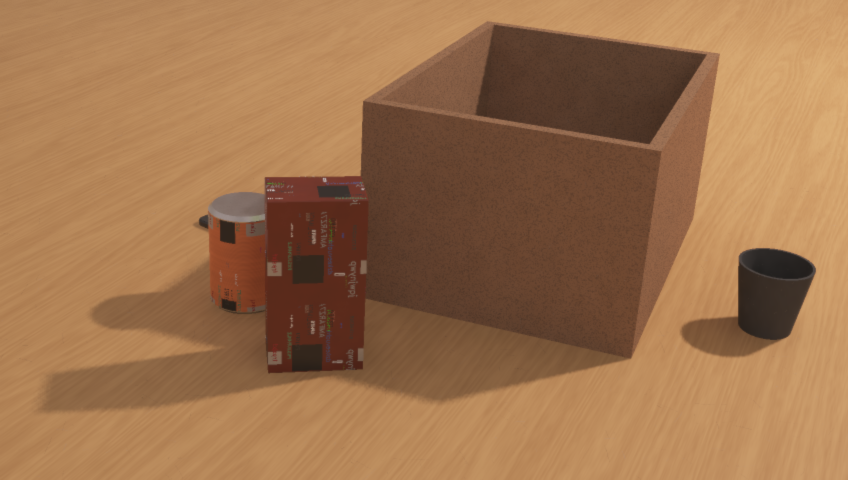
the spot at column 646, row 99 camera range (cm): 142.6
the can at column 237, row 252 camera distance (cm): 114.2
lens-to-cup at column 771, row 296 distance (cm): 115.7
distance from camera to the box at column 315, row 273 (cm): 103.6
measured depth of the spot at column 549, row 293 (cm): 113.9
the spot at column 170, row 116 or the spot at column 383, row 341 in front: spot at column 383, row 341
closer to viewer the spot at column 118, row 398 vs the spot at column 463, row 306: spot at column 118, row 398
